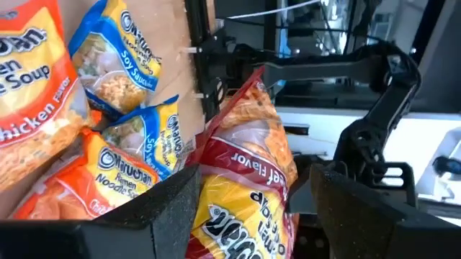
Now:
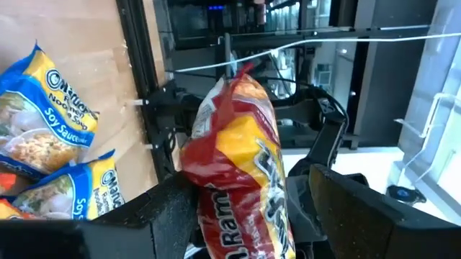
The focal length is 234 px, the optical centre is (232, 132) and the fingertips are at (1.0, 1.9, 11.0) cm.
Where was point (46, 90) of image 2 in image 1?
[121, 32]
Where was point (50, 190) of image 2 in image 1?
[127, 128]
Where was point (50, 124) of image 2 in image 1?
[125, 66]
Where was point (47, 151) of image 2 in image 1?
[124, 92]
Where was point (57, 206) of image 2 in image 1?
[132, 142]
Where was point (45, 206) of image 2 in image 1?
[124, 142]
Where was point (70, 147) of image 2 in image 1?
[140, 90]
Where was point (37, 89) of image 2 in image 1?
[115, 31]
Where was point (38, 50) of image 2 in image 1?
out of view
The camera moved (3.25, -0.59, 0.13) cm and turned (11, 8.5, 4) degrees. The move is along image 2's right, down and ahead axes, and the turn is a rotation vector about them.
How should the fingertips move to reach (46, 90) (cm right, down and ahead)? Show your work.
In image 1: (121, 32)
Lens distortion: small
With the camera's turn undone = (121, 32) rotated by (-11, -8.5, -4) degrees = (78, 85)
Shift in x = 78 − 46 = 32 px
Pixels from centre = 78 − 232 = -154 px
Depth = (focal length × move right − pixels from centre × move ahead) ÷ shift = (234 × 3.25 − (-154) × 0.13) ÷ 32 = (760.5 − (-20.02)) ÷ 32 = 780.52 ÷ 32 = 24.4 cm
Right of the camera ≈ -19.7 cm
Down from the camera ≈ -4.4 cm
From the fingertips = (right, down, depth) − fingertips = (-19.7, -4.4, 24.4) − (1.0, 1.9, 11.0) = (-20.7, -6.3, 13.4) cm
Would the fingertips close on that exact spot? no
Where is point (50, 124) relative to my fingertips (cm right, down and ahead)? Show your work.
In image 1: (125, 66)
Lens distortion: small, but the shift is too small to rely on once the turn is undone
Depth ≈ 23.3 cm
Right of the camera ≈ -18.4 cm
Down from the camera ≈ -0.8 cm
From the fingertips = (right, down, depth) − fingertips = (-18.4, -0.8, 23.3) − (1.0, 1.9, 11.0) = (-19.4, -2.7, 12.3) cm
Would the fingertips close on that exact spot? no
